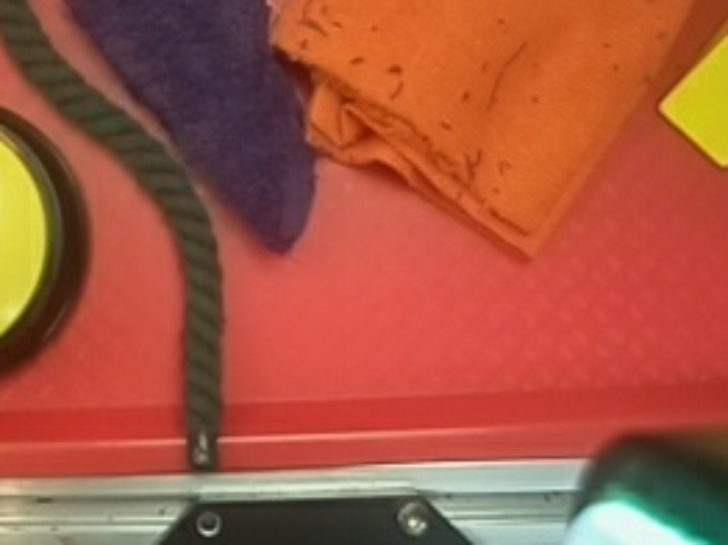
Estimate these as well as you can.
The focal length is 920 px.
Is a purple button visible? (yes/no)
no
Does the red tray at x=498, y=354 lie beyond 0.53m of the camera? (yes/no)
no
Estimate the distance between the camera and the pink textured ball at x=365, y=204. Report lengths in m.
no pink textured ball visible
Locate a dark purple knitted cloth with one point.
x=193, y=20
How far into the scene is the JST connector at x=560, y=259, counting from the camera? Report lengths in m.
not in frame
How far is the orange cloth at x=498, y=20 away from the surface at x=76, y=159? Report lengths in m.
approximately 0.135m
